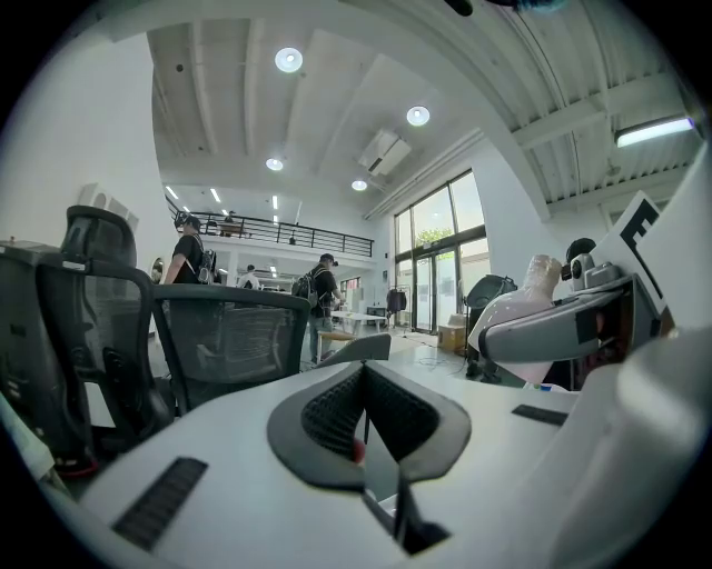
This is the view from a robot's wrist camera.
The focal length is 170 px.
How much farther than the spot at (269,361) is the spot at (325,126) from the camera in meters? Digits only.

2.69

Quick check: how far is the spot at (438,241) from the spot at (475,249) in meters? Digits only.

1.06

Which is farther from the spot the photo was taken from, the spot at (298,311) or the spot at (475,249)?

spot at (475,249)

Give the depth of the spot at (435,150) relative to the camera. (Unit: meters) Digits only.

3.53

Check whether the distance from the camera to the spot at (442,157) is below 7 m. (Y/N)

Y

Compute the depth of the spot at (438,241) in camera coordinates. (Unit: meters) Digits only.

4.36

